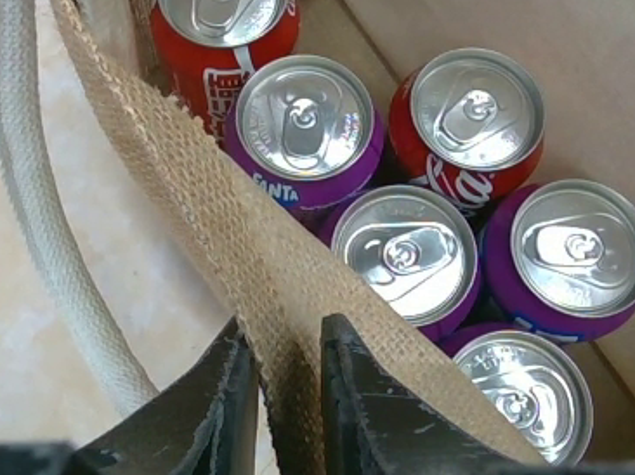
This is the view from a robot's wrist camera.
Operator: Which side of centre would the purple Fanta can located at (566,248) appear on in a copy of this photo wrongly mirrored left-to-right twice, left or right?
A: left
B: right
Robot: B
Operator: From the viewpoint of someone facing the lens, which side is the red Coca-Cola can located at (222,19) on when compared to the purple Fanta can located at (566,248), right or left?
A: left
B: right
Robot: B
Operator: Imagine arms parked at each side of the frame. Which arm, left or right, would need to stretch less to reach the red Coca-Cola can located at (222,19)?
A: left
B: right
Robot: A
